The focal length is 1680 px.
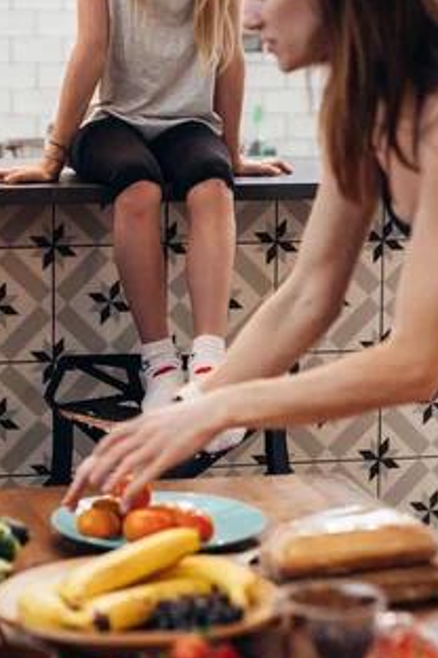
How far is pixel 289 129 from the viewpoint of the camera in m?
7.04

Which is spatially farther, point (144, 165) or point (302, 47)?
point (144, 165)

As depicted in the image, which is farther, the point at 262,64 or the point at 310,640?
the point at 262,64

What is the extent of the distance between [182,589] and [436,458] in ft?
7.47

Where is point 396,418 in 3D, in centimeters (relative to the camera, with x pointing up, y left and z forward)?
(-21, -42, 401)

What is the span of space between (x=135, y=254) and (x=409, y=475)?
0.95 meters

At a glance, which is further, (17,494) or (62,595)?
(17,494)

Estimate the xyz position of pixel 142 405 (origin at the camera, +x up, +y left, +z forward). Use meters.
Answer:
(-0.16, 0.16, 3.58)

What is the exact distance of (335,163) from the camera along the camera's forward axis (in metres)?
2.09

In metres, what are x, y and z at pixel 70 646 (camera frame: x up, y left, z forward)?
(-0.33, 0.15, 1.74)

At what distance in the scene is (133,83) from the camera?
12.6 ft

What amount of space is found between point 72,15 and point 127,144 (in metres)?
3.26

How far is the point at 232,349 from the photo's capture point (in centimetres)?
232

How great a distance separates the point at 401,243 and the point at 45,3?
10.5ft

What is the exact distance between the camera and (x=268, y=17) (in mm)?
2019

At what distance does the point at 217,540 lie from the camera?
2.10m

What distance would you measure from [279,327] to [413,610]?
1.67ft

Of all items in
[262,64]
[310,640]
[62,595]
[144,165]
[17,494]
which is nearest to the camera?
[310,640]

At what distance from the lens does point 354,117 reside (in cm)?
201

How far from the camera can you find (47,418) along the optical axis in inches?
150

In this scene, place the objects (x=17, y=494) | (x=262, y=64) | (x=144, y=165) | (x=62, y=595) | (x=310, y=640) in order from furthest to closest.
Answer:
(x=262, y=64) > (x=144, y=165) > (x=17, y=494) > (x=62, y=595) > (x=310, y=640)

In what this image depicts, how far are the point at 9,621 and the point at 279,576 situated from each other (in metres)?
0.34

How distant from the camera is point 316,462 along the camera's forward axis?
3973 mm
